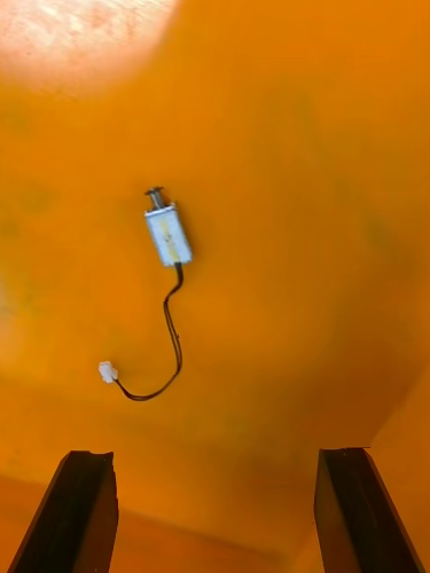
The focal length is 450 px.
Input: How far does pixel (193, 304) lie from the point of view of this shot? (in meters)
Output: 0.179 m
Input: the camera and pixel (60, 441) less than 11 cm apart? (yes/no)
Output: no
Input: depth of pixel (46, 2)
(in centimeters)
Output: 13.5 cm
